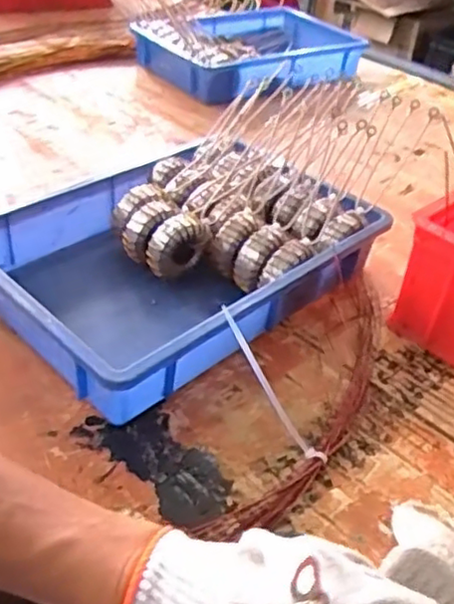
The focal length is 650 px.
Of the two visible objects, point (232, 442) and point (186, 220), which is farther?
point (186, 220)

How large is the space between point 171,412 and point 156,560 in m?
0.308

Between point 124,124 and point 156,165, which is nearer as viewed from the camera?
point 156,165

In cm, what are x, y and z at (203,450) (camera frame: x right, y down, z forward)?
(-2.2, 13.3, 60.0)

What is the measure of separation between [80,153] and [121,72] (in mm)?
395

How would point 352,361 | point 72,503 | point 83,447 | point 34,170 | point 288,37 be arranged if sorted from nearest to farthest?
point 72,503, point 83,447, point 352,361, point 34,170, point 288,37

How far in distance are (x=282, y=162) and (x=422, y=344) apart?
284mm

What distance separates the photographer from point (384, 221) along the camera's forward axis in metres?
0.793

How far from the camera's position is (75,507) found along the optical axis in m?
0.338

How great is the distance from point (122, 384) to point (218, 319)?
0.376 feet

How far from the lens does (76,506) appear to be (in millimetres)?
340

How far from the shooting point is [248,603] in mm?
288

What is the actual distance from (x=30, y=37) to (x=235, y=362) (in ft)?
3.670

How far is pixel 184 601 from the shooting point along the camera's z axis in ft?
0.995

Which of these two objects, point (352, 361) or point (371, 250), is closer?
point (352, 361)

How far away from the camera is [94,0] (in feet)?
5.425

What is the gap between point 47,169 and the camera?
0.974m

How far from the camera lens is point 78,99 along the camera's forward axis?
3.870 feet

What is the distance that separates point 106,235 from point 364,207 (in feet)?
1.062

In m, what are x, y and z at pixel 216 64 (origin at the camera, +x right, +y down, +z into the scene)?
(-0.020, -0.448, 1.204)

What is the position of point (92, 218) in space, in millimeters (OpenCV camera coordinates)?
(-170, -105, 811)

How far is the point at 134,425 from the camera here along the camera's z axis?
0.608 m

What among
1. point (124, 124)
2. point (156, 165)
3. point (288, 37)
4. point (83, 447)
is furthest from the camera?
point (288, 37)
